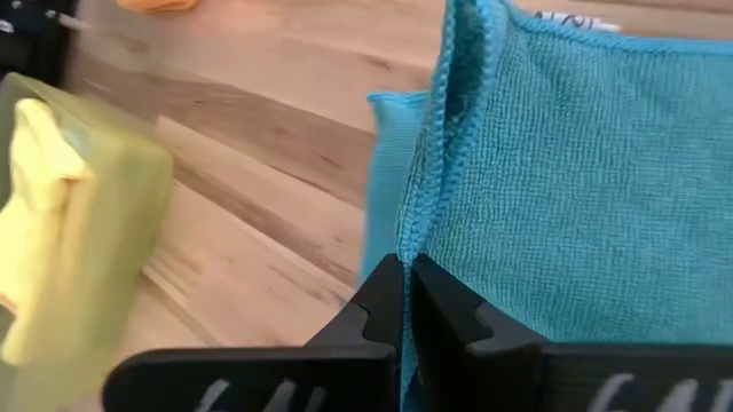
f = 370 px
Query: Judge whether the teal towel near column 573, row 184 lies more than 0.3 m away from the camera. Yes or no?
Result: No
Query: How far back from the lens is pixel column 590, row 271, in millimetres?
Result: 145
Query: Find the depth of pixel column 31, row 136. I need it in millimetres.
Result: 311
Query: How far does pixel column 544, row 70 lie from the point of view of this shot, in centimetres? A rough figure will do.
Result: 15
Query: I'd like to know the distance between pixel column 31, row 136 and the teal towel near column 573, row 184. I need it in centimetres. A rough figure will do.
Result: 41
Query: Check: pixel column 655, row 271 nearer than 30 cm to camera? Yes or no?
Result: Yes
